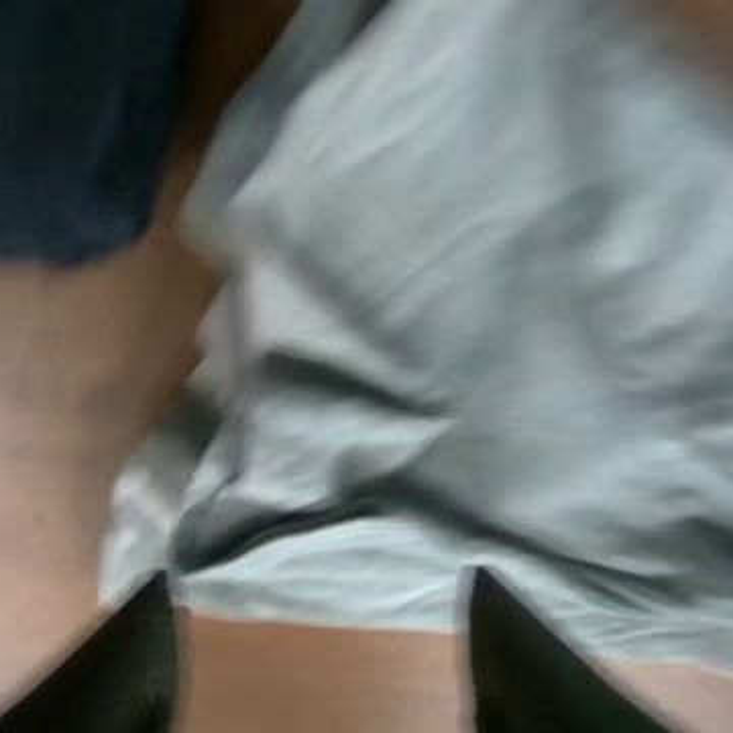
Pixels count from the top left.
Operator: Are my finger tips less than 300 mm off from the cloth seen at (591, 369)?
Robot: yes
